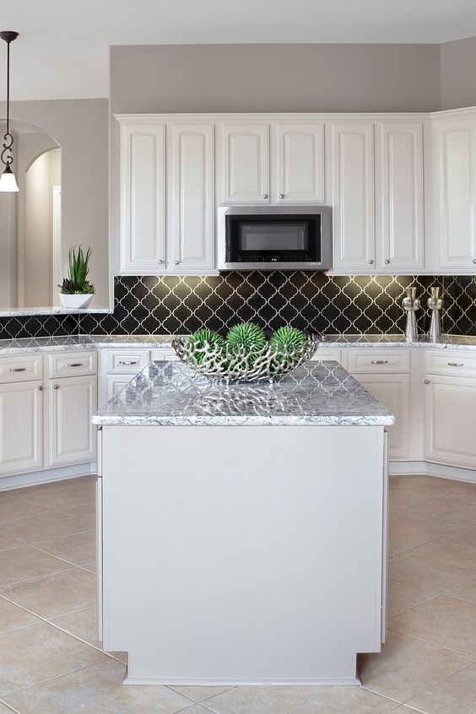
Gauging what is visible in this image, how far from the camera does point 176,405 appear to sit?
232 centimetres

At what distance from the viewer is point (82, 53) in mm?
5570

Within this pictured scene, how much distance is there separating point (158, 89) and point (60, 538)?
3208mm

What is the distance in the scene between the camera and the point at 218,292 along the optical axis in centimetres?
544

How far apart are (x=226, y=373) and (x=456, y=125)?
3.12 meters

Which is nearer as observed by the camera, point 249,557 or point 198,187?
point 249,557

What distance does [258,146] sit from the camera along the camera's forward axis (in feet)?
16.6

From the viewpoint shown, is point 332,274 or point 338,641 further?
point 332,274

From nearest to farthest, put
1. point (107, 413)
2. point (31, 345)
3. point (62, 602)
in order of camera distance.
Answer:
point (107, 413) < point (62, 602) < point (31, 345)

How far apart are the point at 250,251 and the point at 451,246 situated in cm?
131

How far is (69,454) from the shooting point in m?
4.90

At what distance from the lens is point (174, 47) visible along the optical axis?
5340 mm

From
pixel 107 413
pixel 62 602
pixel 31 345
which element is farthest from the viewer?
pixel 31 345

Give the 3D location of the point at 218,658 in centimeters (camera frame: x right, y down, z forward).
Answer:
(-6, 90, 228)

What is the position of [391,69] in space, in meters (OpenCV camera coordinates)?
(1.06, -2.00, 5.34)

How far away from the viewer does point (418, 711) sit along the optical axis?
2.14 m

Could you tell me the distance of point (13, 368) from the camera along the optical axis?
456cm

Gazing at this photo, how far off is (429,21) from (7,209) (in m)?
5.13

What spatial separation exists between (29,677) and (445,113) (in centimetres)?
414

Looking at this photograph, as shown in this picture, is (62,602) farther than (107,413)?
Yes

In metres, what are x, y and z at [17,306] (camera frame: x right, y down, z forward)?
(-2.45, -0.56, 8.54)

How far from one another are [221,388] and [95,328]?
300 centimetres

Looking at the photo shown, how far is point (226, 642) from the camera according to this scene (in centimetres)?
227
